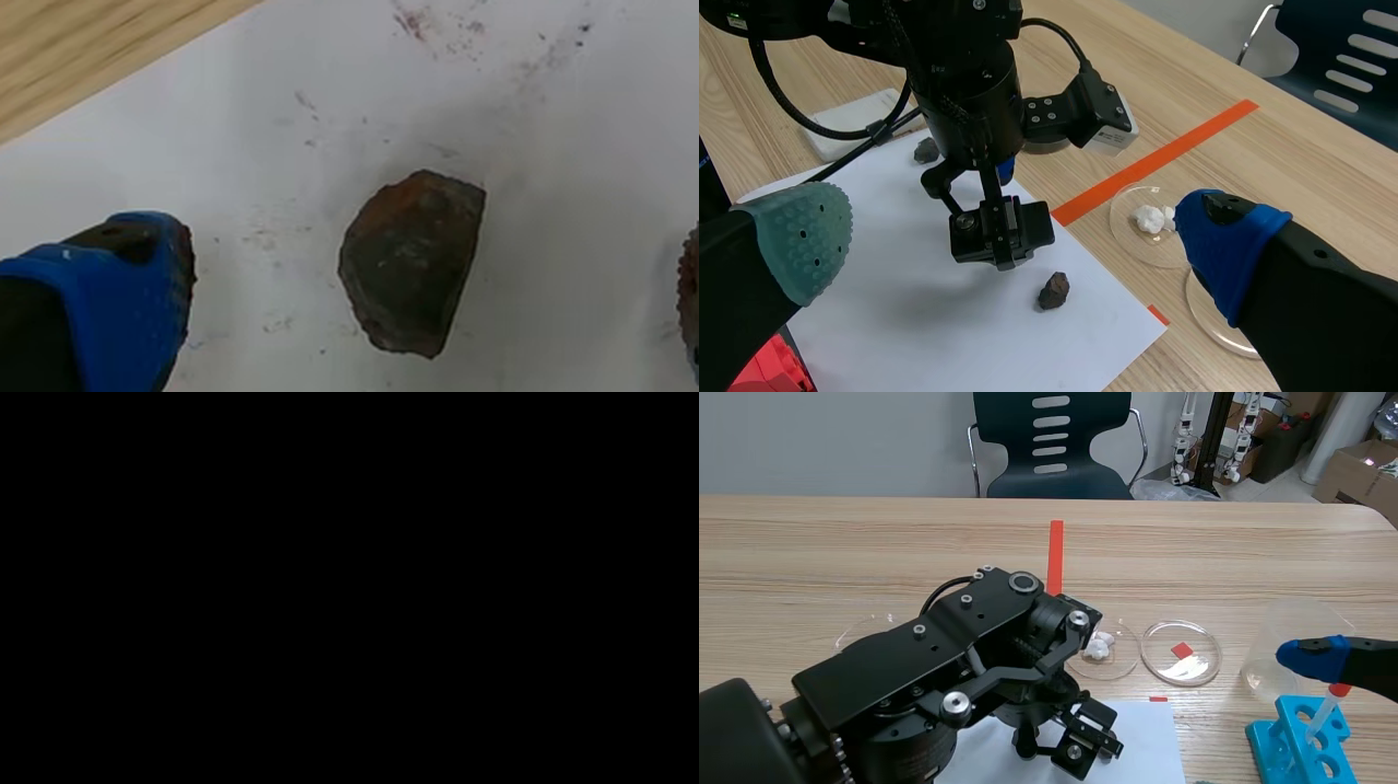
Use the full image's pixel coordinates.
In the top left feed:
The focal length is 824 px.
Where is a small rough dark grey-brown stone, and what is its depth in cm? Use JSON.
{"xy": [411, 263], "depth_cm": 11.3}
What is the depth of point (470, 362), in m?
0.138
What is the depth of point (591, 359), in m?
0.135
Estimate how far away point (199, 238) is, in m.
0.134
